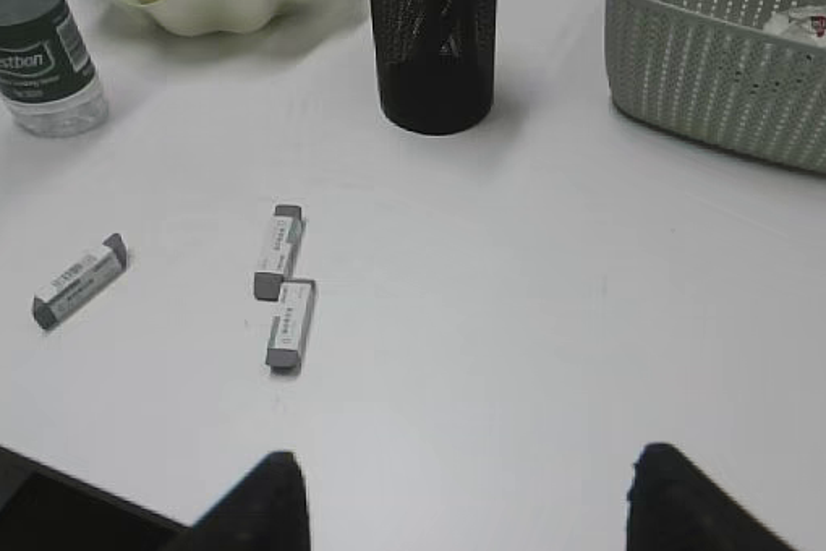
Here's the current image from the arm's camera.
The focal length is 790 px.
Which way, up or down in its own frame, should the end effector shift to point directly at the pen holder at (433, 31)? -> up
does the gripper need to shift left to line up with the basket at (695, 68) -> no
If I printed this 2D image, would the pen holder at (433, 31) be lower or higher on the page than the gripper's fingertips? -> higher
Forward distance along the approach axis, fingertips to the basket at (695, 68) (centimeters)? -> 38.3 centimeters
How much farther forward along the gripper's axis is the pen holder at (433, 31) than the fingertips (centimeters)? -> 39.2 centimeters
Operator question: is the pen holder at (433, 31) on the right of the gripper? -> no
